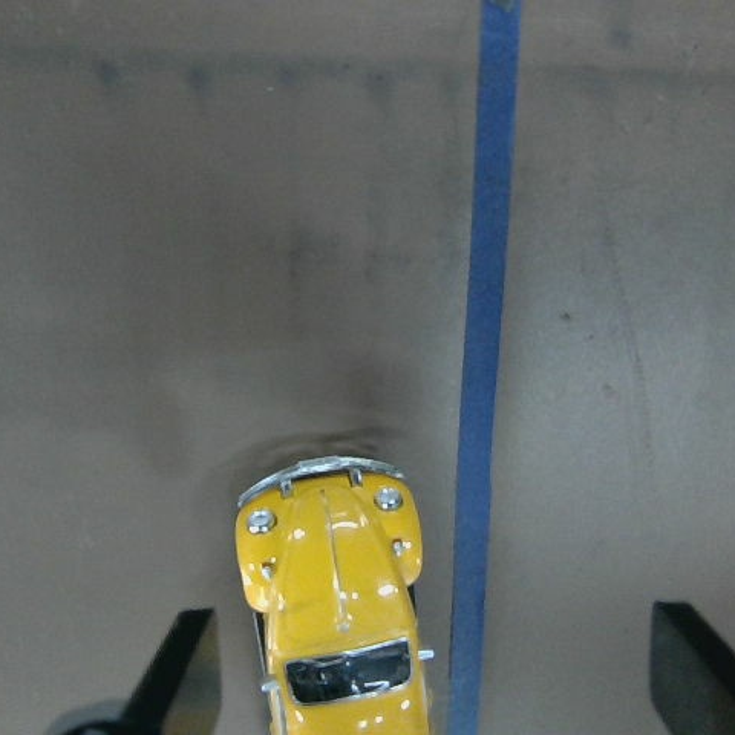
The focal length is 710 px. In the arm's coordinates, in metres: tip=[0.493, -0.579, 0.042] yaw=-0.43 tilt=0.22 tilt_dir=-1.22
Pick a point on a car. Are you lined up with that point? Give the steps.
Car: pixel (328, 529)
Going straight down, the gripper lands at: (411, 578)
Error right in the image: about -0.021 m
Error up in the image: about 0.014 m
Image right, in the arm's axes = (cos(yaw), sin(yaw)) = (cos(-0.43), sin(-0.43)) = (0.909, -0.417)
Image up, in the arm's axes = (-sin(yaw), cos(yaw)) = (0.417, 0.909)
Move = error right * image right + error up * image up = -0.021 * (0.909, -0.417) + 0.014 * (0.417, 0.909) = (-0.013, 0.021) m
New position = tip + move = (0.493, -0.579) + (-0.013, 0.021) = (0.480, -0.558) m
Length of the move = sqrt((-0.013)^2 + 0.021^2) = 0.025 m
Lined up (within 0.02 m)? 0.025 >= 0.02, so no
